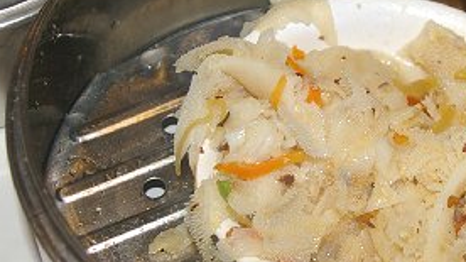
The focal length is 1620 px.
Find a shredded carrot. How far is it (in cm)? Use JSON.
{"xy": [262, 164], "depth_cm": 40.2}
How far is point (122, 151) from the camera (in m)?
0.442
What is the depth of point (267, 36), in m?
0.439
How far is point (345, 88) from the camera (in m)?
0.414
